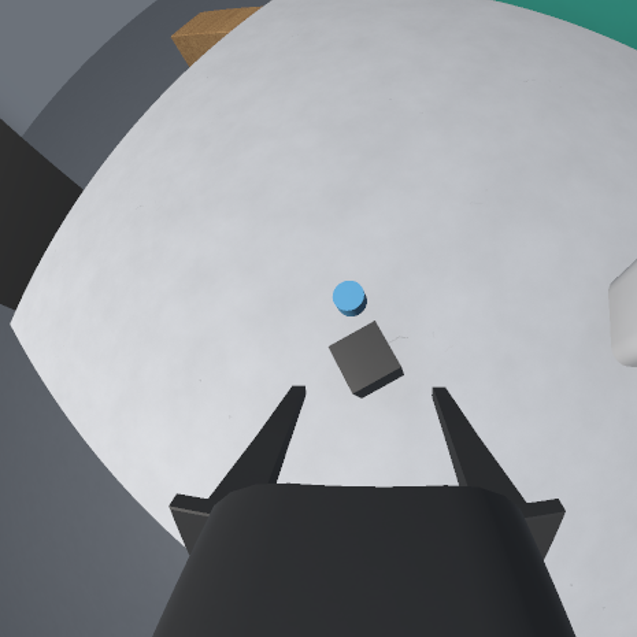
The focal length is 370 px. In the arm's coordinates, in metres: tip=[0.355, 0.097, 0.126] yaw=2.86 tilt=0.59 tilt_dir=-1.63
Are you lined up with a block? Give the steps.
Block: at (366, 360)
Spot straight below the gripper: (394, 409)
Offset right in the picture ~ -0.017 m
Offset up in the picture ~ 0.034 m
Picture right, in the arm's axes = (cos(yaw), sin(yaw)) = (cos(2.86), sin(2.86)) = (-0.961, 0.278)
Picture up, in the arm's axes = (-sin(yaw), cos(yaw)) = (-0.278, -0.961)
Move = offset right * picture right + offset up * picture up = -0.017 * (-0.961, 0.278) + 0.034 * (-0.278, -0.961) = (0.007, -0.037) m
New position = tip + move = (0.355, 0.097) + (0.007, -0.037) = (0.362, 0.060) m
Distance to move = sqrt(0.007**2 + (-0.037)**2) = 0.038 m
Lined up (within 0.02 m)? 0.038 >= 0.02, so no
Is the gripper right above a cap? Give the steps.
Cap: at (350, 297)
Spot straight below the gripper: (394, 409)
Offset right in the picture ~ -0.036 m
Offset up in the picture ~ 0.092 m
Picture right, in the arm's axes = (cos(yaw), sin(yaw)) = (cos(2.86), sin(2.86)) = (-0.961, 0.278)
Picture up, in the arm's axes = (-sin(yaw), cos(yaw)) = (-0.278, -0.961)
Move = offset right * picture right + offset up * picture up = -0.036 * (-0.961, 0.278) + 0.092 * (-0.278, -0.961) = (0.009, -0.098) m
New position = tip + move = (0.355, 0.097) + (0.009, -0.098) = (0.364, -0.001) m
Distance to move = sqrt(0.009**2 + (-0.098)**2) = 0.098 m
Lined up (within 0.02 m)? 0.098 >= 0.02, so no
